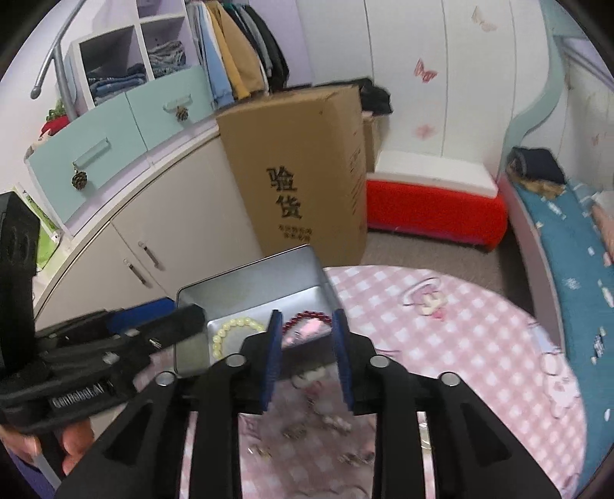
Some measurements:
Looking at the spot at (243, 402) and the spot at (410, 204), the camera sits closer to the spot at (243, 402).
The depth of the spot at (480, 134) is 91.6 cm.
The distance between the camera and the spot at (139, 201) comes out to 54.4 cm.
